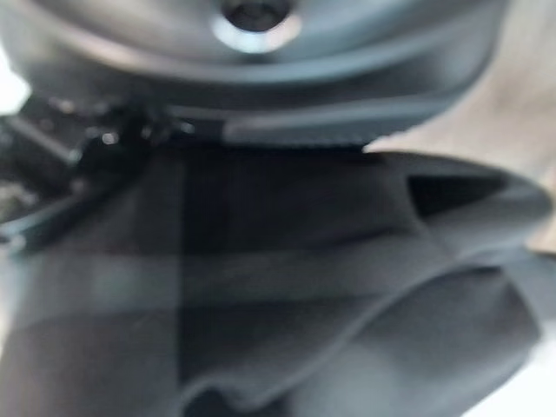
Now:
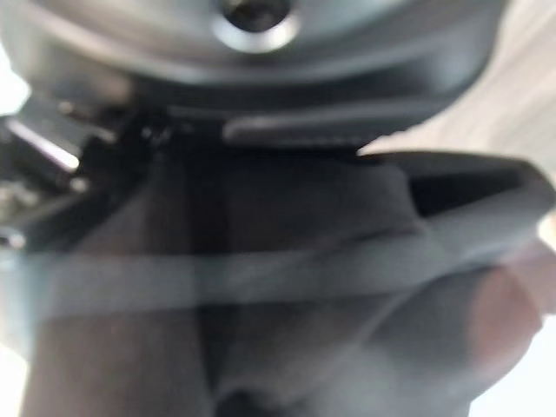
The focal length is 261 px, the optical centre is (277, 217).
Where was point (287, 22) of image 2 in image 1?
moved
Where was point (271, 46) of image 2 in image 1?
moved
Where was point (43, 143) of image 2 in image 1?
moved
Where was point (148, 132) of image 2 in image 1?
on the gripper
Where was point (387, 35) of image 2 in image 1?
moved
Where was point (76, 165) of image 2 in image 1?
moved
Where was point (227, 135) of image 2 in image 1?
moved
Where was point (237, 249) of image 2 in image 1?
moved
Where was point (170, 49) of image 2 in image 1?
moved
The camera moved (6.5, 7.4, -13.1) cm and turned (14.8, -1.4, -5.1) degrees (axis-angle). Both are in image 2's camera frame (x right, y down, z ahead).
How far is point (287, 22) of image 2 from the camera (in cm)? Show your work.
Same point in image 1: it moved, so can't triangulate
Depth by eye ≈ 5.3 cm
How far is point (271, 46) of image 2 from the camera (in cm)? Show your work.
Same point in image 1: it moved, so can't triangulate
Depth by eye ≈ 5.6 cm
